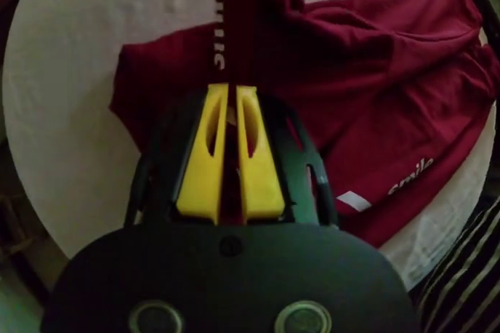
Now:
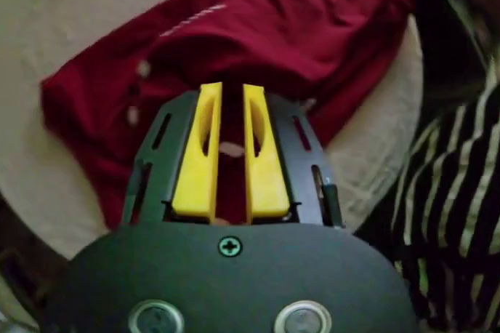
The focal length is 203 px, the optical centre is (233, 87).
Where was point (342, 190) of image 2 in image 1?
[414, 255]
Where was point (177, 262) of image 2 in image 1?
on the gripper
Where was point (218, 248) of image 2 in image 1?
on the gripper
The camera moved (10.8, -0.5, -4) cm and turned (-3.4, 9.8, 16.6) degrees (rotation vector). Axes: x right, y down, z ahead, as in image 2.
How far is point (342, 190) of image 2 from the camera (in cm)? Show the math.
In image 1: (414, 255)
Lens distortion: too large to triangulate
Depth by eye: about 22.9 cm
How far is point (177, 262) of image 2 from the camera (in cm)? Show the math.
In image 1: it moves with the camera, so can't triangulate
Depth by eye: about 4.0 cm
